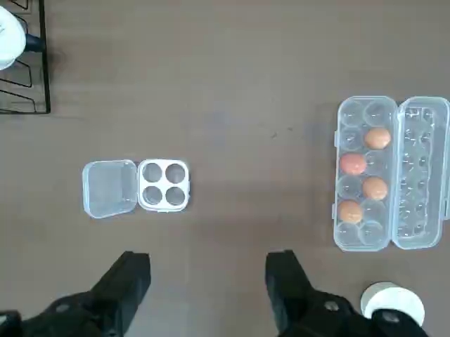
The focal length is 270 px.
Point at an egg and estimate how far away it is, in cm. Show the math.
Location: (377, 138)
Endpoints: (377, 128), (377, 149)
Span in the image = 149 − 128 = 21 px
True span ≈ 4.0 cm
Distance = focal length × true span ÷ span in the image = 270 × 4.0 ÷ 21 = 51.4 cm
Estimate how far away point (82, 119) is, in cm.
56.6
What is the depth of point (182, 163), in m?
0.538
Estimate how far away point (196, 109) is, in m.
0.558
